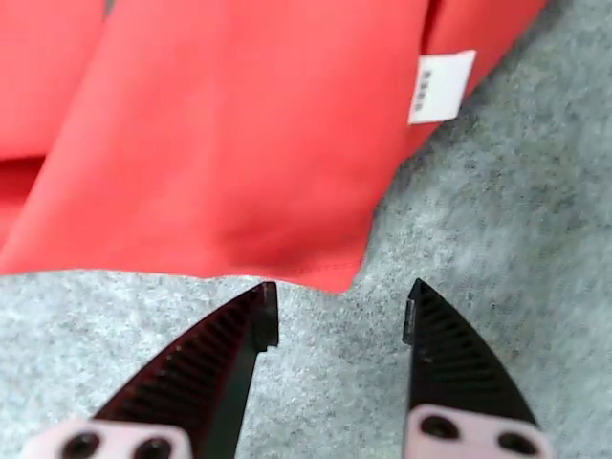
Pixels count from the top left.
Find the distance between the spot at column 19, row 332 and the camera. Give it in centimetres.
about 16.1cm

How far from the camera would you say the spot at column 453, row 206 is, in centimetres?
about 14.5cm

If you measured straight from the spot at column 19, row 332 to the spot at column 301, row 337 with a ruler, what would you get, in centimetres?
about 10.4cm

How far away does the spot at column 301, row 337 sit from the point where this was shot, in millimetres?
about 161mm

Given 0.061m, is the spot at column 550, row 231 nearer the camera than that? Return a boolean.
false

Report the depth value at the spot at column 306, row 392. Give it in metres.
about 0.171m

